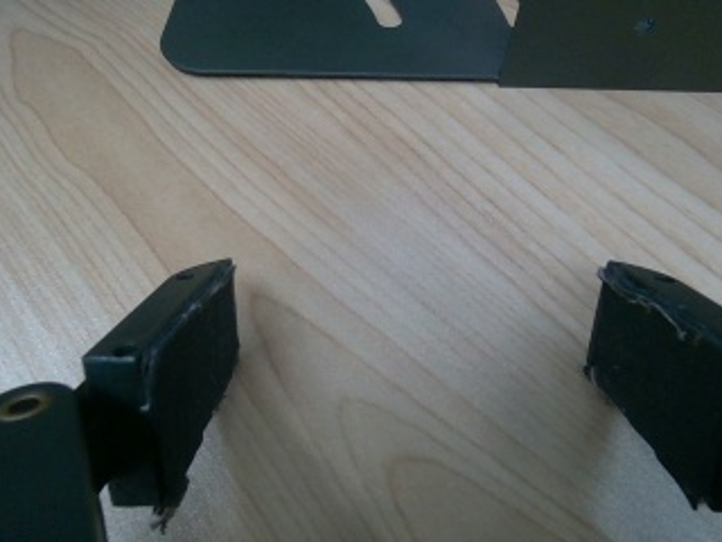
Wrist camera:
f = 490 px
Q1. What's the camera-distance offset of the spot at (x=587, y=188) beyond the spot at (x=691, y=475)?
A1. Around 60 mm, I think.

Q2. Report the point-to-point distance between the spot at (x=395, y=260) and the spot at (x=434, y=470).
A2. Around 46 mm.

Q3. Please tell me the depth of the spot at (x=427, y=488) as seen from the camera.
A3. Roughly 92 mm.

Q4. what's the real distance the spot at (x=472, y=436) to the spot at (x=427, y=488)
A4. 13 mm

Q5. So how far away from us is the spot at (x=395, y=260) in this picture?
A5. The camera is 115 mm from the spot at (x=395, y=260).

